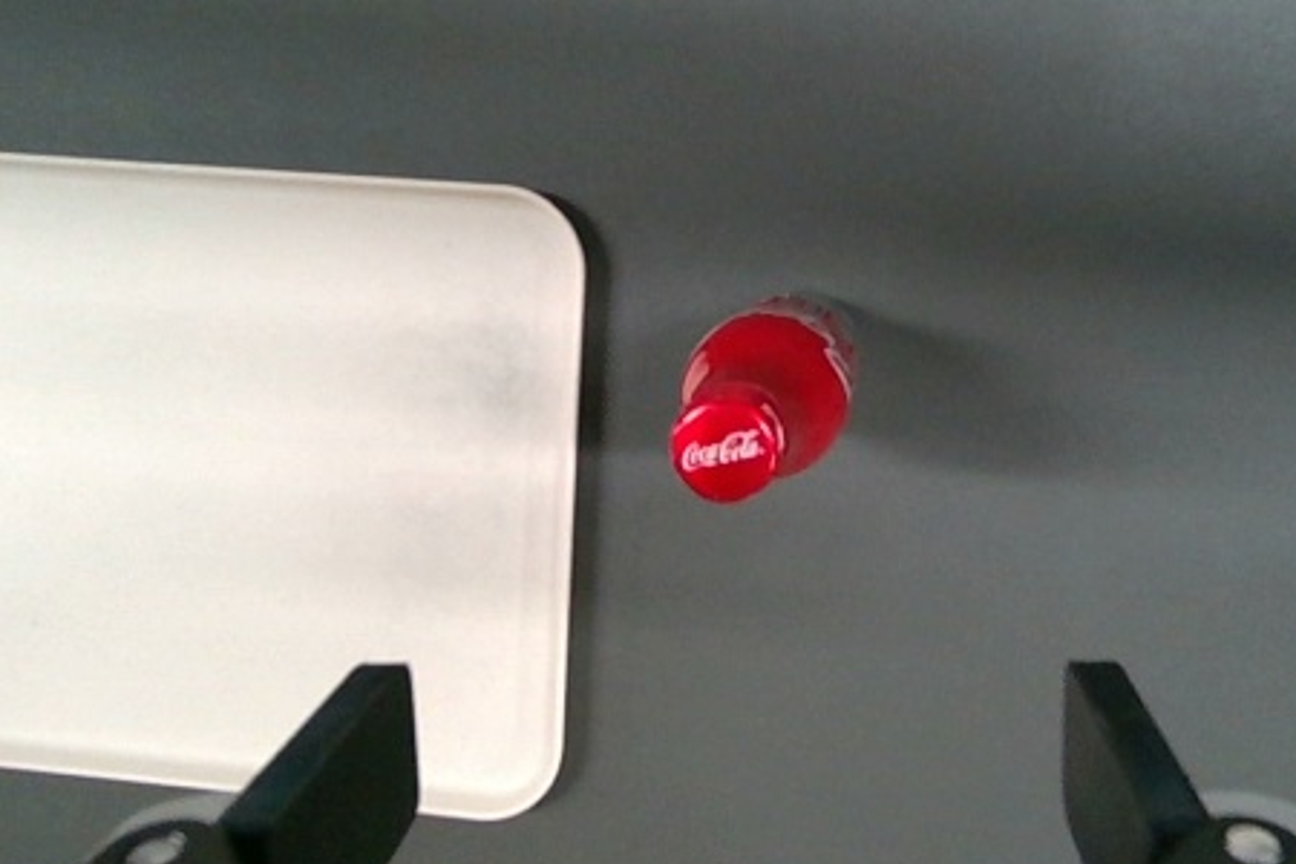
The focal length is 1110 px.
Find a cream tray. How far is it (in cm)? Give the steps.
Location: (180, 444)
Edges: (191, 786), (231, 171)
Apparent size = sqrt((231 - 191)^2 + (786 - 171)^2) = 616 px
Actual size: about 27.1 cm
Depth = focal length * actual size / apparent size = 1110 * 27.1 / 616 = 48.8 cm
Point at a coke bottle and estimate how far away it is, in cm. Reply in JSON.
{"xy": [758, 404], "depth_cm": 27.4}
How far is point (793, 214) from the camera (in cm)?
44.6
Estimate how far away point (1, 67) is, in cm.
46.5
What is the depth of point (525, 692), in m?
0.469
